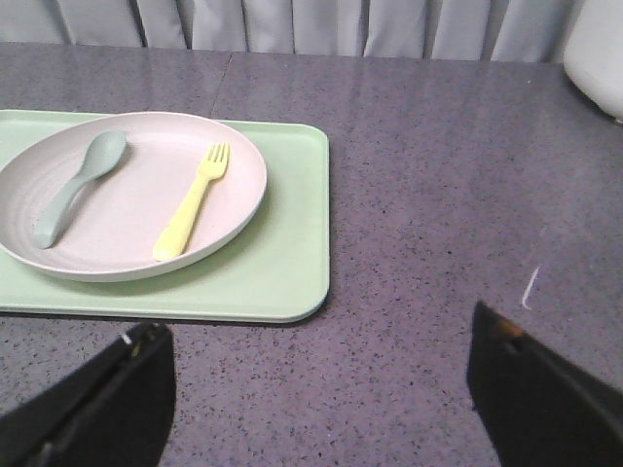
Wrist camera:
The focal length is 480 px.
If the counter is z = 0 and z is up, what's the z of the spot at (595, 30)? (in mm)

approximately 85 millimetres

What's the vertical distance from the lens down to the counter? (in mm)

approximately 275 millimetres

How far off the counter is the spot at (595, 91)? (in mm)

approximately 29 millimetres

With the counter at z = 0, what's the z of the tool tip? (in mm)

approximately 175 millimetres

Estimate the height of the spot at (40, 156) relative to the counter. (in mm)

approximately 20 millimetres

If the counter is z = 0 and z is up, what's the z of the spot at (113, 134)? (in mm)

approximately 20 millimetres

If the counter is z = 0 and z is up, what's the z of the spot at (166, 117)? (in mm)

approximately 26 millimetres

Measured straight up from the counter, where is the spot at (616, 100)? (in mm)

approximately 33 millimetres

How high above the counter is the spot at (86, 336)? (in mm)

approximately 0 millimetres

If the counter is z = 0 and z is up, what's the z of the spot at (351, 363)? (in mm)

approximately 0 millimetres

